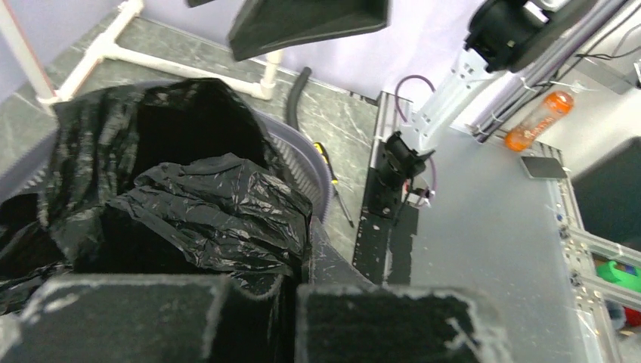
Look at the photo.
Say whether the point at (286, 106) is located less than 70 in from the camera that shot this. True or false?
True
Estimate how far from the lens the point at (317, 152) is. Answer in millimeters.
Depth: 342 mm.
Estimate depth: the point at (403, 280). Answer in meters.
Roughly 0.613 m.
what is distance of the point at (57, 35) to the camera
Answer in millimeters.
Looks like 670 mm.
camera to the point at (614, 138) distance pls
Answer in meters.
The depth is 1.037 m.
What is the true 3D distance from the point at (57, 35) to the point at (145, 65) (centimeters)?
Best guess: 17.1 cm.
